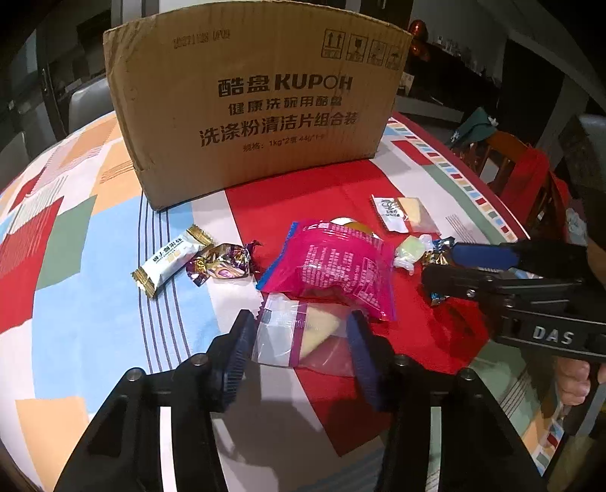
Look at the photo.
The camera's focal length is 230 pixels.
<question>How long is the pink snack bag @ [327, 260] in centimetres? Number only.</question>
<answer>6.6</answer>
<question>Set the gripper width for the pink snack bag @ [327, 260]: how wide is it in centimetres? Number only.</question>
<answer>4.2</answer>
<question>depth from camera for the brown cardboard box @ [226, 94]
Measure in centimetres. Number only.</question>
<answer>11.5</answer>
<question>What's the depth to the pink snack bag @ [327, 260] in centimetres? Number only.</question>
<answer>12.0</answer>
